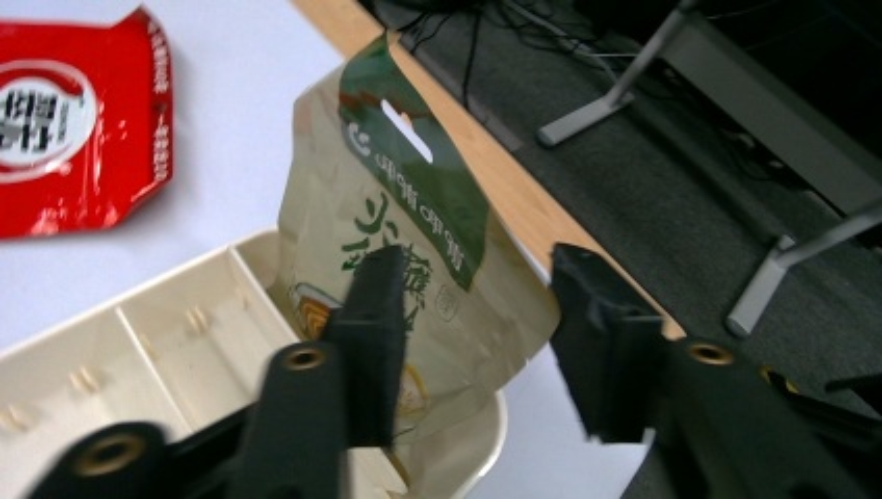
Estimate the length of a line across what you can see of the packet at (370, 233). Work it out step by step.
Real span ≈ 12.2 cm
Edge pixels: (294, 116), (482, 404)
Span in pixels = sqrt((482 - 294)^2 + (404 - 116)^2) = 344 px
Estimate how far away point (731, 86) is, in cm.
130.0
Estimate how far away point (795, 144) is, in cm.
126.8
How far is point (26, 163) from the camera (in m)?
0.24
